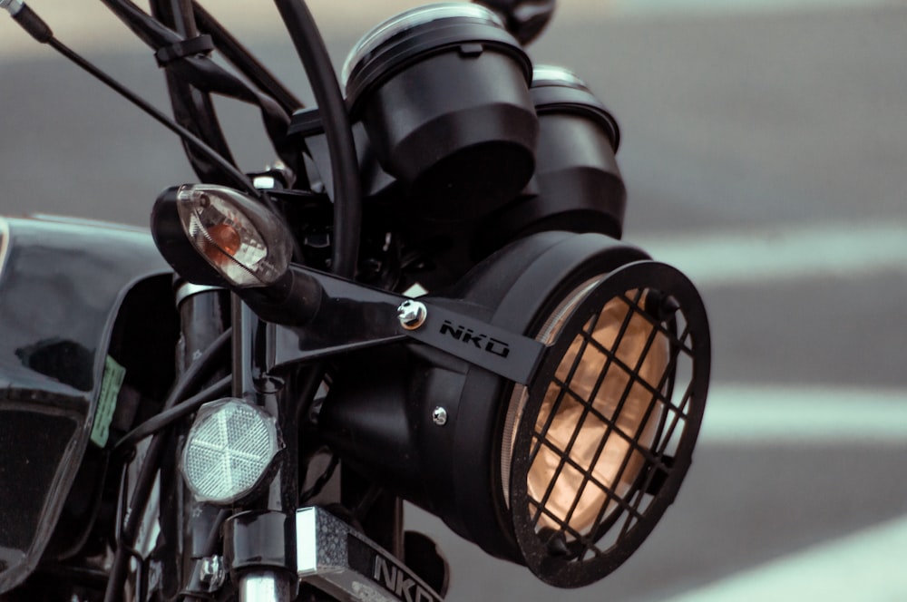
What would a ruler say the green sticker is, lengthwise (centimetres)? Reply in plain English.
5.3 centimetres, roughly.

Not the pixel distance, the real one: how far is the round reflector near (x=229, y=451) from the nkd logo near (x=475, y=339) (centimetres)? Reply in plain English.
I get 14.8 centimetres.

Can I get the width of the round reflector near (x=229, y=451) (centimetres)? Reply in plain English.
Close to 6.0 centimetres.

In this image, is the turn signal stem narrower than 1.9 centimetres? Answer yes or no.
no

